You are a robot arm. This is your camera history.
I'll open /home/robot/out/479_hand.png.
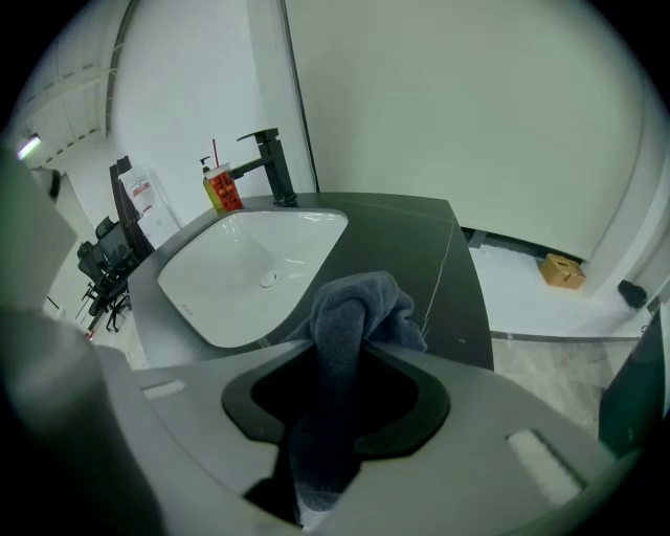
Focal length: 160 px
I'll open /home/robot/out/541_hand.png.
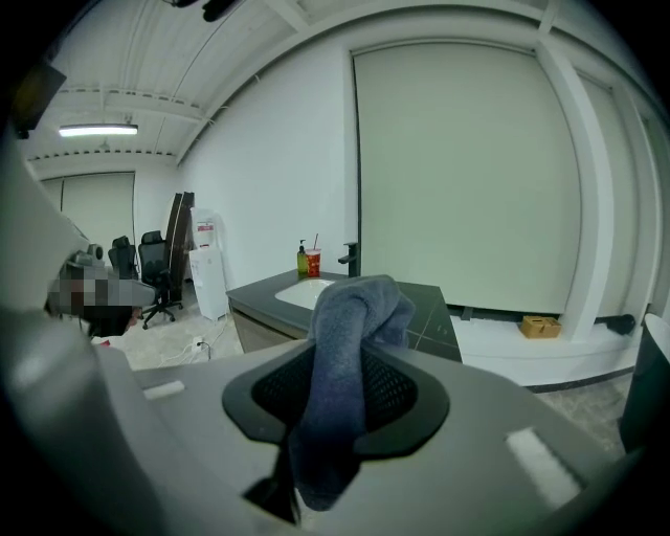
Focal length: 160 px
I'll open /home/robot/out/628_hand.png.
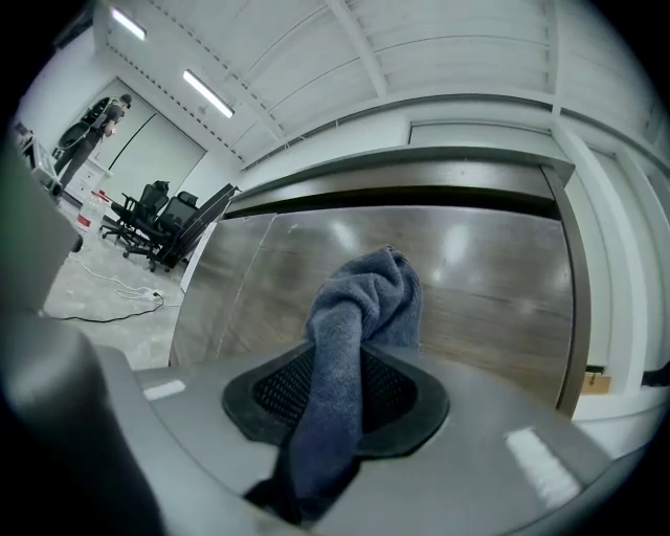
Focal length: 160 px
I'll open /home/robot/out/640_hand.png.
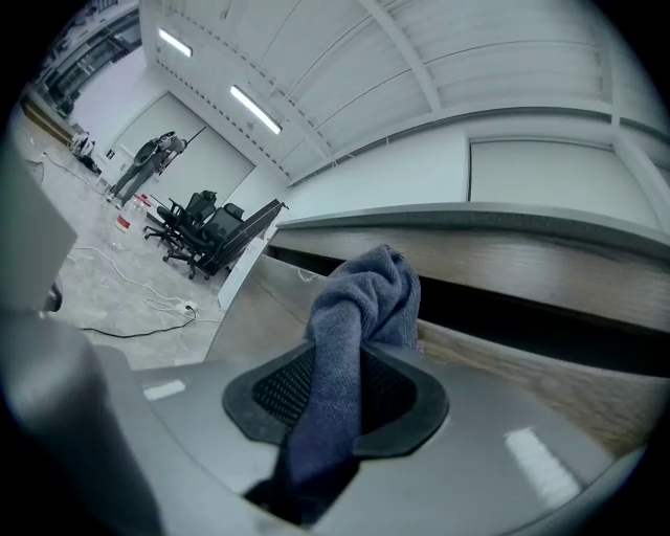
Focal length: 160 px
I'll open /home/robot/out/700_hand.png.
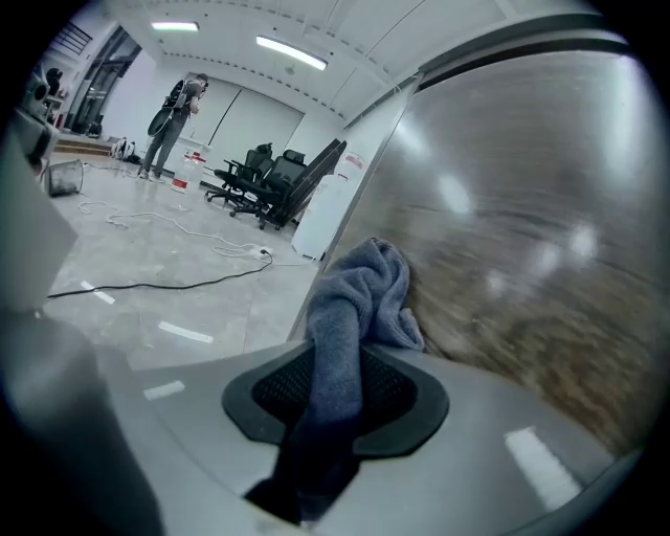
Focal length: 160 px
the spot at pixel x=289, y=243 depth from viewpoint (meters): 1.667
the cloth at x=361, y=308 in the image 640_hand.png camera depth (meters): 0.095
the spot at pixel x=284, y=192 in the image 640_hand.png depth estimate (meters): 3.623
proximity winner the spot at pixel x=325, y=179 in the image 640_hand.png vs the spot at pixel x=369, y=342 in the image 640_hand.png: spot at pixel x=369, y=342 in the image 640_hand.png
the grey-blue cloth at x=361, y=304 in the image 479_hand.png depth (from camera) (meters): 0.096
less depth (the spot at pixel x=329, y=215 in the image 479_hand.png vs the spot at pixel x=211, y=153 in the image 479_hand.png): spot at pixel x=329, y=215 in the image 479_hand.png
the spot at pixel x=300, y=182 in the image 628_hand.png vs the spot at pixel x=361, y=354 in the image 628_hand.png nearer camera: spot at pixel x=361, y=354 in the image 628_hand.png
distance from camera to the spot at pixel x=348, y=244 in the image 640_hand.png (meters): 0.183
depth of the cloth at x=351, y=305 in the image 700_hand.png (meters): 0.096
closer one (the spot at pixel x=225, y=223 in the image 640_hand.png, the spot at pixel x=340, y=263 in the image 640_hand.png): spot at pixel x=340, y=263 in the image 640_hand.png
